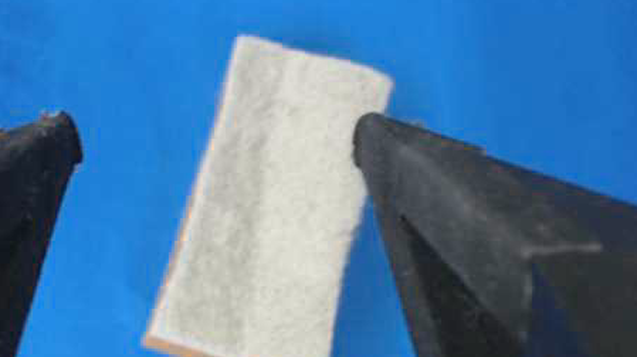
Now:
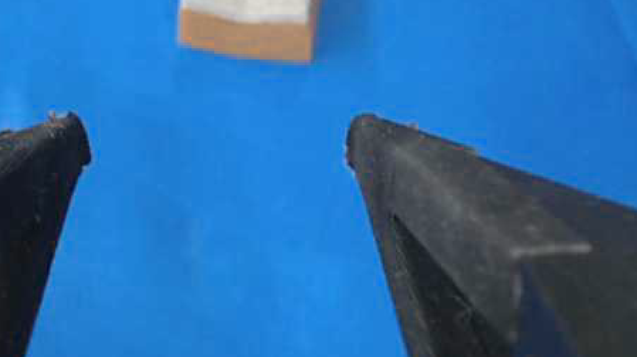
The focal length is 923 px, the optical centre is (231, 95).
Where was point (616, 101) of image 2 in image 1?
out of view
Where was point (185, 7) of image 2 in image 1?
[156, 339]
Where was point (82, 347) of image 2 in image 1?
out of view
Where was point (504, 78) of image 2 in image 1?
out of view
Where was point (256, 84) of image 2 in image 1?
out of view
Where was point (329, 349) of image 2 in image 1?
out of view
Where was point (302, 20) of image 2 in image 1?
out of view
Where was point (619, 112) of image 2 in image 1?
out of view
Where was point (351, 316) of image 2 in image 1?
out of view
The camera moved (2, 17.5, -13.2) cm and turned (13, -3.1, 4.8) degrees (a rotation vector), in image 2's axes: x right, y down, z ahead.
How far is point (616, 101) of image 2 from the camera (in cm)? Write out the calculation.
Same point in image 1: out of view, so can't triangulate
Depth by eye ≈ 37.8 cm
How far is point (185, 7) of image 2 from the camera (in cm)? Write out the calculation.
Same point in image 1: (156, 339)
Lens distortion: small
Without the rotation = (156, 339) rotated by (-13, 3.1, -4.8) degrees = (233, 585)
Shift in y = 585 - 7 = 578 px
Pixels from centre = 585 - 95 = 490 px
Depth = (focal length * move down - pixels from centre * move ahead) / shift = (923 * 17.5 - 490 * (-13.2)) / 578 = (16152.5 - (-6468)) / 578 = 22620.5 / 578 = 39.1 cm
